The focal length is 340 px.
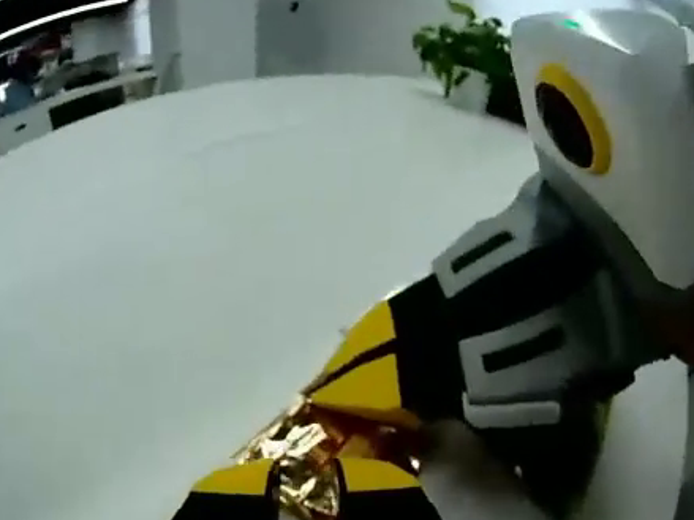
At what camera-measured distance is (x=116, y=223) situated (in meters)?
0.235

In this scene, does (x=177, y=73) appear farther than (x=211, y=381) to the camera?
Yes

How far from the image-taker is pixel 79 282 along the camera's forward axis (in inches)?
6.97

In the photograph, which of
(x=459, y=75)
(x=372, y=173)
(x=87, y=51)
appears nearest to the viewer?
(x=372, y=173)

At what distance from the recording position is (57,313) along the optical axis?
0.152 metres

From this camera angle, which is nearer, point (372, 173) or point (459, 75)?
point (372, 173)

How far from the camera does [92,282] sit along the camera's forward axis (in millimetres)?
178

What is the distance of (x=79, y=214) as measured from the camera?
248mm

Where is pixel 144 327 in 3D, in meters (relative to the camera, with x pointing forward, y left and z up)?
(0.157, 0.110, -0.035)

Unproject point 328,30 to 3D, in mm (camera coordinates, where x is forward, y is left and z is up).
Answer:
(2603, 76, 2154)

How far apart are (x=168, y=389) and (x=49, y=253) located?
189mm

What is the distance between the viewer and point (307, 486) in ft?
0.346

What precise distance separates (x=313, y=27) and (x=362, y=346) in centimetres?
342.1

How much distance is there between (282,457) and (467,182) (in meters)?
0.354

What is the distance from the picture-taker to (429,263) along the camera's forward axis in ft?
0.765

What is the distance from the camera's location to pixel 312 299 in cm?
19.1

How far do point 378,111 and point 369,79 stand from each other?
62.8cm
